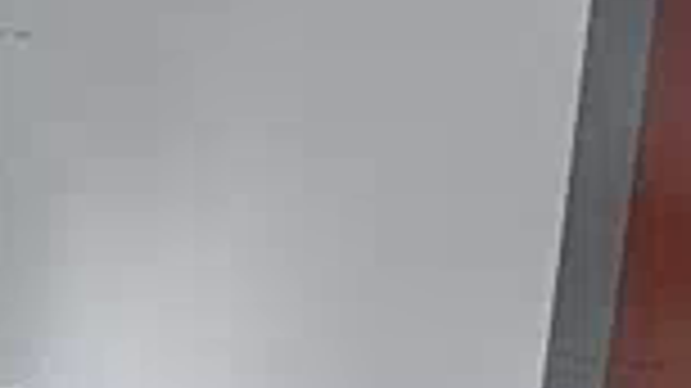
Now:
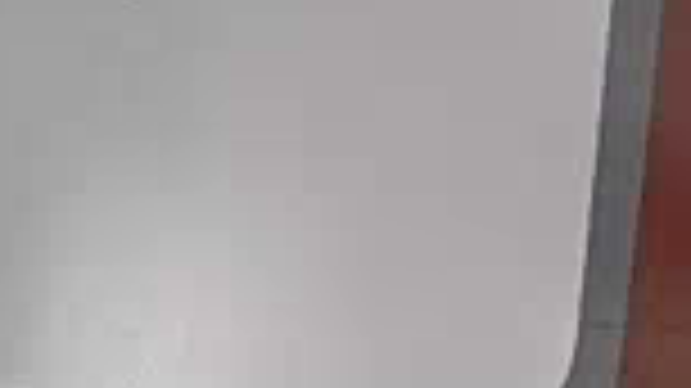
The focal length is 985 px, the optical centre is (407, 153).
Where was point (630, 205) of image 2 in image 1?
[615, 237]
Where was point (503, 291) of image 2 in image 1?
[461, 351]
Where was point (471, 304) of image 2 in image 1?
[425, 367]
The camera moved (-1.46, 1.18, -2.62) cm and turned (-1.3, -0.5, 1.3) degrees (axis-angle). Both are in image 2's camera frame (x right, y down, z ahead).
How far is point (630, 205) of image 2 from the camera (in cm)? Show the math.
In image 1: (615, 237)
Lens distortion: small
With the camera's turn undone = (615, 237) rotated by (1.3, 0.5, -1.3) degrees = (625, 210)
Disparity in x = 625 − 630 = -5 px, too small to triangulate
Estimated depth ≈ 213.9 cm
